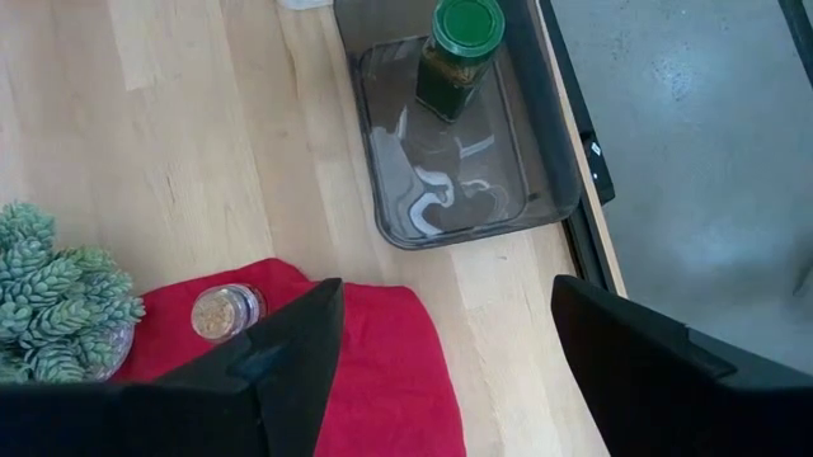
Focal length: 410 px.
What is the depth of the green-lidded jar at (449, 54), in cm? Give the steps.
Real span: about 4.5 cm
Endpoints: (424, 47), (488, 66)
Apparent span = sqrt((488 - 424)^2 + (66 - 47)^2) = 67 px
Distance from the camera = focal length * real span / apparent span = 410 * 4.5 / 67 = 27.5 cm
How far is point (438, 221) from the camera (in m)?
0.354
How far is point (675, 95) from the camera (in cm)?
130.7
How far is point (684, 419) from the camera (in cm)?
6.2
